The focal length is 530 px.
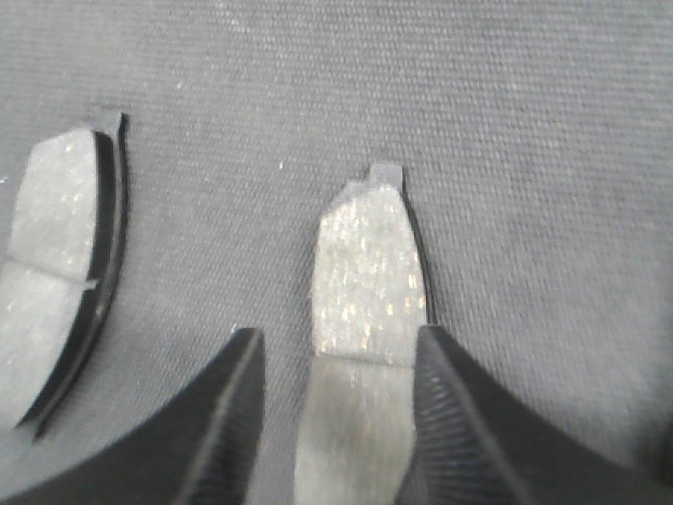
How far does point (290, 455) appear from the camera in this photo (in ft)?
0.567

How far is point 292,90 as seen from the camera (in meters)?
0.172

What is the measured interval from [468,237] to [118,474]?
0.115 m

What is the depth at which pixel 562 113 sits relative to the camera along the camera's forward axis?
0.151 meters

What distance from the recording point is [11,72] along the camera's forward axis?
0.200m

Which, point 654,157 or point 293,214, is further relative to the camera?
point 293,214

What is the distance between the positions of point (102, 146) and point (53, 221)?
30mm

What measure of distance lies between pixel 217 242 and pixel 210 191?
0.017 meters

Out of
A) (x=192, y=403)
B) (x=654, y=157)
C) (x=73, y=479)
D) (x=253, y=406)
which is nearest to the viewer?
(x=73, y=479)

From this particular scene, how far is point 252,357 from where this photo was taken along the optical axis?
0.359ft

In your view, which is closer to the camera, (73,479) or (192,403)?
(73,479)

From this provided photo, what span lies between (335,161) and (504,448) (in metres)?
0.112

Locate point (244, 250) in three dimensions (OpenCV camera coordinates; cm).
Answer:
(-3.0, -0.1, 17.6)

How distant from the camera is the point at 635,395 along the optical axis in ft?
0.482

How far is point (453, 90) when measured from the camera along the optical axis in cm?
15.9

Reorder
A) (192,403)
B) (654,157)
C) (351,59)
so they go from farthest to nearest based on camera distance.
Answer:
(351,59), (654,157), (192,403)

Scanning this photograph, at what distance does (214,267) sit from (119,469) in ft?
0.366

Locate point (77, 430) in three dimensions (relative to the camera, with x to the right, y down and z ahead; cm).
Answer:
(-9.1, 6.2, 19.3)

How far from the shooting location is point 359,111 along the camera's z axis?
0.166 meters

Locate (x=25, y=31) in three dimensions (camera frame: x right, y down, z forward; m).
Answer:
(-0.116, -0.082, 0.199)

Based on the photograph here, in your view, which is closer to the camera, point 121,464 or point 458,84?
point 121,464

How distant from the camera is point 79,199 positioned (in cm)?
17.8
